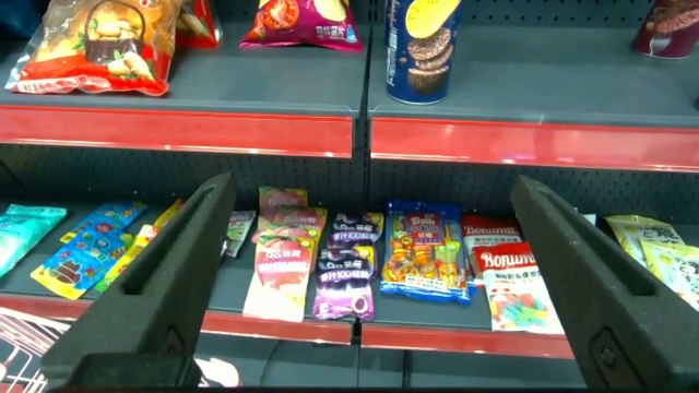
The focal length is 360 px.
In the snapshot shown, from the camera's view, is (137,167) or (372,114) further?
(137,167)

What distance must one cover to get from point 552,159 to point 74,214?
3.169ft

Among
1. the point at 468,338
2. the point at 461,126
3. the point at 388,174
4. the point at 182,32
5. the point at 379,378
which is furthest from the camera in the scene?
the point at 379,378

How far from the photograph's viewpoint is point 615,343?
0.081 meters

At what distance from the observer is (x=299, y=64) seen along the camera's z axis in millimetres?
441

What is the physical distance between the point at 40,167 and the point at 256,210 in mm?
503

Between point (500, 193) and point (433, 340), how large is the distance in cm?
36.4

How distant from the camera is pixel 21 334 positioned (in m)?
0.453

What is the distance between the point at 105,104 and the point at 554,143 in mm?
454

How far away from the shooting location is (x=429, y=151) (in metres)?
0.345

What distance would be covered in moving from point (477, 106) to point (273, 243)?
0.488 meters

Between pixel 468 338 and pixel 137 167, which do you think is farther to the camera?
pixel 137 167

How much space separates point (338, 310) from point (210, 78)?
425mm

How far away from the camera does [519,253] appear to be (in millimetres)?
682

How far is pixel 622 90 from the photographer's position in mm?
379

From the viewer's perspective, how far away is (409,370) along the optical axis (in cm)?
94.3

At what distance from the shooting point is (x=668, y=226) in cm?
77.9

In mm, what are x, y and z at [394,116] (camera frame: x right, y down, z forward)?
(41, -86, 337)

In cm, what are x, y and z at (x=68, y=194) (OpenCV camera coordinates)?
(-69.9, -2.8, 85.4)

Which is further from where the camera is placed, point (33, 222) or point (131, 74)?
point (33, 222)

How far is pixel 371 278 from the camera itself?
68.1 centimetres

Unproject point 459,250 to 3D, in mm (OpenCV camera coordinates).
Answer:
(212, 90, 703)

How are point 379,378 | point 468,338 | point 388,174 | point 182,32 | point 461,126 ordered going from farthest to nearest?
point 379,378
point 388,174
point 468,338
point 182,32
point 461,126
